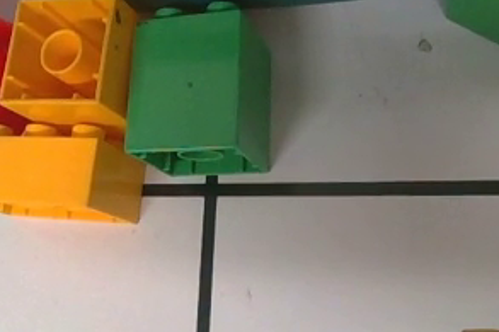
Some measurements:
[request] To place the green brick at pixel x=201, y=67 at the orange-yellow lego at pixel x=79, y=176, which direction across the image would it travel, left or right?
(1) left
(2) right
[reply] 1
[request] Would the gripper, opening to 2.7cm, be wide enough for the green brick at pixel x=201, y=67?
(1) Yes
(2) No
[reply] 2
[request] To drag the green brick at pixel x=201, y=67 across to the orange-yellow lego at pixel x=79, y=176, does it go up or down in the image?
(1) up
(2) down
[reply] 2
